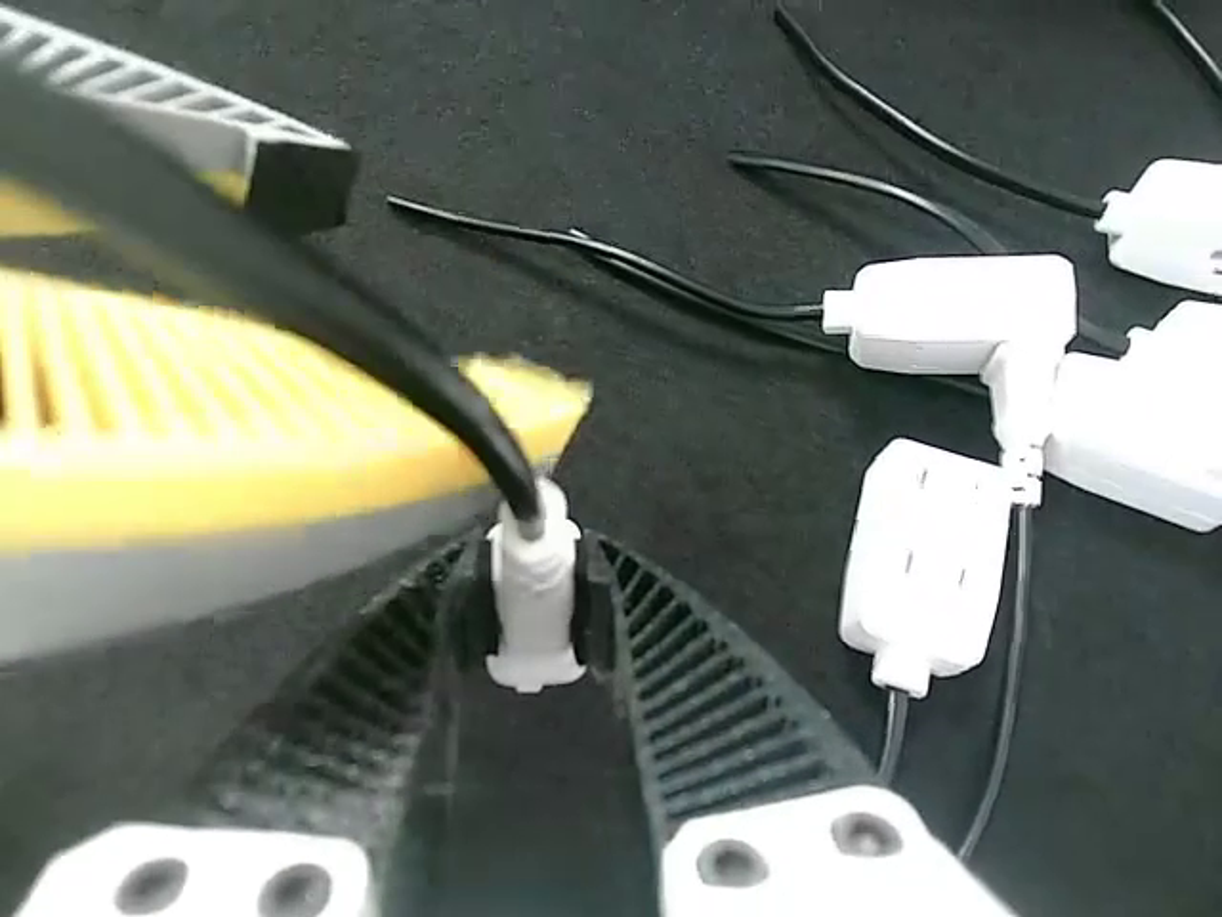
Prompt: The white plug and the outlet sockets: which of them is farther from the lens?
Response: the outlet sockets

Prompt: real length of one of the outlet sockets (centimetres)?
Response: about 5.6 centimeters

